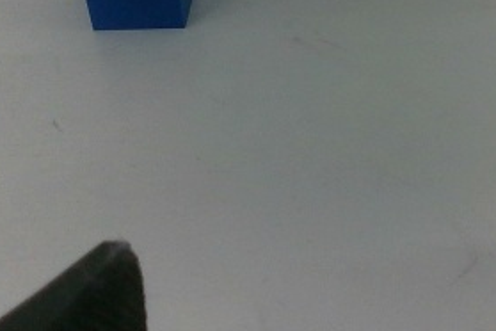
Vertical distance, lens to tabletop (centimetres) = 24.2
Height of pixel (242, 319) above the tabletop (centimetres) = 0.0
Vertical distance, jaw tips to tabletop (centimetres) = 14.8
